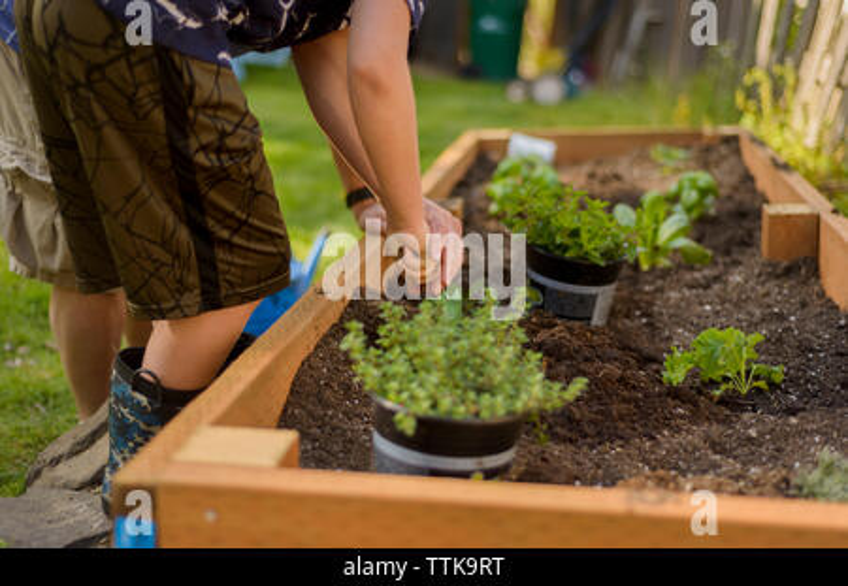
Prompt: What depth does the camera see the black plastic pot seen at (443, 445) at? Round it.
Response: The camera is 1.4 m from the black plastic pot seen at (443, 445).

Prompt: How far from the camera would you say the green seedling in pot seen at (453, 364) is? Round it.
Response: Maybe 1.5 m.

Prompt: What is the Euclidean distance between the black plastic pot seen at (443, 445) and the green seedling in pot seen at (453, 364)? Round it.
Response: Approximately 0.1 m.

